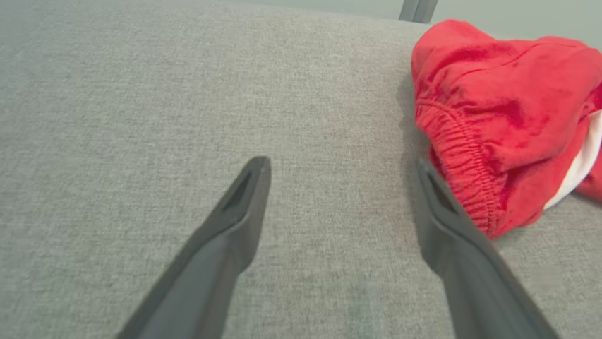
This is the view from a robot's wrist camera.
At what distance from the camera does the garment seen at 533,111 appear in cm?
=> It's 14.3 cm away.
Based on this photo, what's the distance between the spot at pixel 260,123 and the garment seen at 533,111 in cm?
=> Roughly 14.1 cm.
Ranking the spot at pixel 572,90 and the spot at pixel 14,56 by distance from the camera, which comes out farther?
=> The spot at pixel 14,56 is more distant.
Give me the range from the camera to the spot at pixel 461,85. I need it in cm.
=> The depth is 15.3 cm.
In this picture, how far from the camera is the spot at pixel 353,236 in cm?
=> 16.1 cm, roughly.
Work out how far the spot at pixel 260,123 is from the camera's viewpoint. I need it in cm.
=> Around 20.4 cm.
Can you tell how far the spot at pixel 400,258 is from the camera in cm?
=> It's 15.6 cm away.
